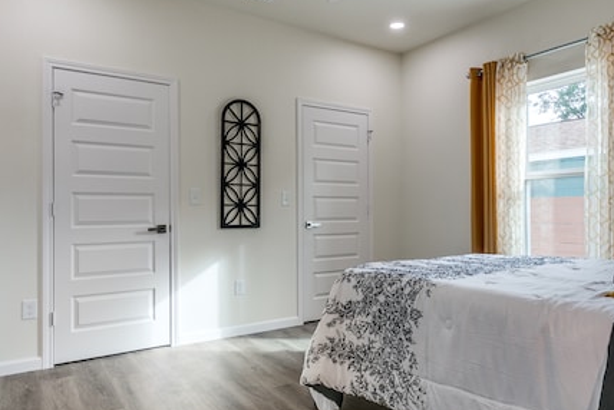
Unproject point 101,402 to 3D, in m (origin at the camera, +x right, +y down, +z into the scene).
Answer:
(-1.12, 1.08, 2.64)

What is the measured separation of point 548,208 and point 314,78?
7.76ft

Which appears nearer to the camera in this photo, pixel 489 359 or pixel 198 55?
pixel 489 359

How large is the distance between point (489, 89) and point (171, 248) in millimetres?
2908

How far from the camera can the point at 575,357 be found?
4.53ft

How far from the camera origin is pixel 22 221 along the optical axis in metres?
3.17

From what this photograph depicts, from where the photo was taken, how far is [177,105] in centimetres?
370

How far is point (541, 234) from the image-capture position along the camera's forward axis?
3.63 meters

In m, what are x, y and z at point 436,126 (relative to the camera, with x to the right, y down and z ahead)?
(1.29, -0.77, 4.49)

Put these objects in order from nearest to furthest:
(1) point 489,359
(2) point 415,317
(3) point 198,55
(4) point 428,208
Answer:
1. (1) point 489,359
2. (2) point 415,317
3. (3) point 198,55
4. (4) point 428,208

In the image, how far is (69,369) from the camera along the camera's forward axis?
3194 millimetres

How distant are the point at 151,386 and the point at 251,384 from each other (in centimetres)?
60

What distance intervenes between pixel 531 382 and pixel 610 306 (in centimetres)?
36

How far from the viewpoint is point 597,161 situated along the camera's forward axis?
310 cm

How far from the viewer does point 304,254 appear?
14.1 ft

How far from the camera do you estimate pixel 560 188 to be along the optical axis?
138 inches

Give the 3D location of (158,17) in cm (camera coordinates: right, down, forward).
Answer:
(-113, -144, 368)

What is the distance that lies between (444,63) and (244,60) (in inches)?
74.9

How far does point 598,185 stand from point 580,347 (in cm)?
216

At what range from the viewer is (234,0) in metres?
3.82

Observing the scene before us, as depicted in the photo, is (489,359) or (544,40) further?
(544,40)

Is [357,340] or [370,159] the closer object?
[357,340]

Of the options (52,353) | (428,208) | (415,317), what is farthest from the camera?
(428,208)
